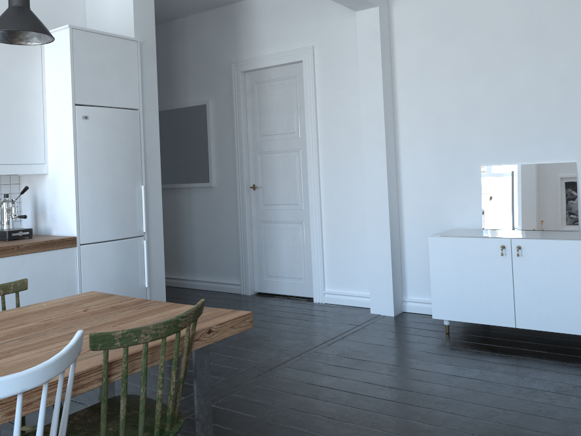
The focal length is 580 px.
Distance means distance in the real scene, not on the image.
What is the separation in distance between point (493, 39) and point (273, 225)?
2.78m

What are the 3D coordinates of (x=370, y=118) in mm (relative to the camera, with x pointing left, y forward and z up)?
(-692, 4933, 862)

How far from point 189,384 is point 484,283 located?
2.13 m

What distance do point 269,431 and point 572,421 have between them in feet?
4.78

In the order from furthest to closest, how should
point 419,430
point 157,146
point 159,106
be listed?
1. point 159,106
2. point 157,146
3. point 419,430

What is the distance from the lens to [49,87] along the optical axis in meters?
4.15

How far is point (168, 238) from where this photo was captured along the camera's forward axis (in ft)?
22.4

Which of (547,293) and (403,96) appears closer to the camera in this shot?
(547,293)

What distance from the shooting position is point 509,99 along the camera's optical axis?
14.6 ft

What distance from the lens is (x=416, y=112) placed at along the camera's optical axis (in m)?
4.89

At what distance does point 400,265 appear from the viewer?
509 cm

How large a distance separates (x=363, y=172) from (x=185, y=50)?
267 centimetres

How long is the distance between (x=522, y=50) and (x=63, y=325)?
12.4 feet

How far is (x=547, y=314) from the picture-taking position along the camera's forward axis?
3919 mm

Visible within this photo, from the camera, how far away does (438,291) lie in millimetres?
4351

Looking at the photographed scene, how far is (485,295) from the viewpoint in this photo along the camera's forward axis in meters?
4.15

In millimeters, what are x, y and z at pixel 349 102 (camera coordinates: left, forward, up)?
(-546, 5263, 1067)

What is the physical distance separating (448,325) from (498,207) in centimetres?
100

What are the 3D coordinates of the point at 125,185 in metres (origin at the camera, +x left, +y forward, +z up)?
(1.25, 4.38, 0.25)

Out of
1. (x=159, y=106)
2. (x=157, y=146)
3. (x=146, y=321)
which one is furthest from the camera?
(x=159, y=106)

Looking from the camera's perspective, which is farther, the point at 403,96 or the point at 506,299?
the point at 403,96

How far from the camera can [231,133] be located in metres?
6.13

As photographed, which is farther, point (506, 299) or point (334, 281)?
point (334, 281)
